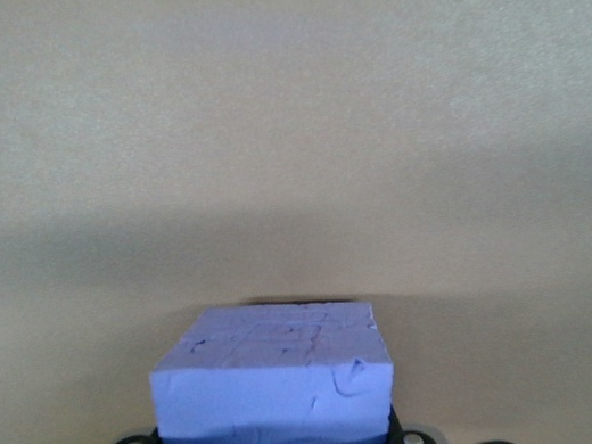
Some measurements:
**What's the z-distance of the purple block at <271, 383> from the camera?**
approx. 10.8 centimetres

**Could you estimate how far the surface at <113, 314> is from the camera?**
approx. 19.0 centimetres

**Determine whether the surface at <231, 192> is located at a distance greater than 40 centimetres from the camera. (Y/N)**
N

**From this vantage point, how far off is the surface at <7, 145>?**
approx. 18.3 centimetres

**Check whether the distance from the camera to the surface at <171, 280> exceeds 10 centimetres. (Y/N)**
Y

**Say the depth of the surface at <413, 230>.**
approx. 17.2 centimetres

